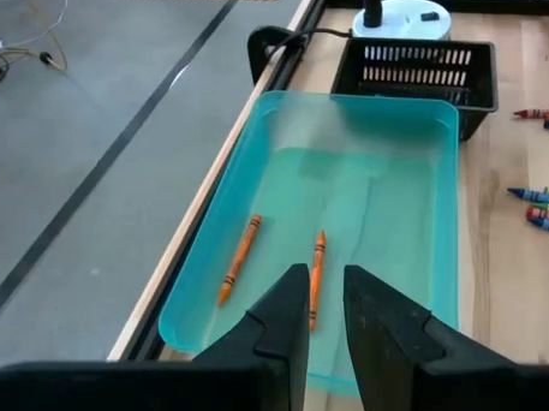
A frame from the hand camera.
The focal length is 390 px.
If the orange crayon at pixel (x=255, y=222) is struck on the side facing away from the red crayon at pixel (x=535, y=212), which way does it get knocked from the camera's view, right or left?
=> Right
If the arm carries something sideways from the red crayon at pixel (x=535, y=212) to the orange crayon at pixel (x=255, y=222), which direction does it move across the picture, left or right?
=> Left
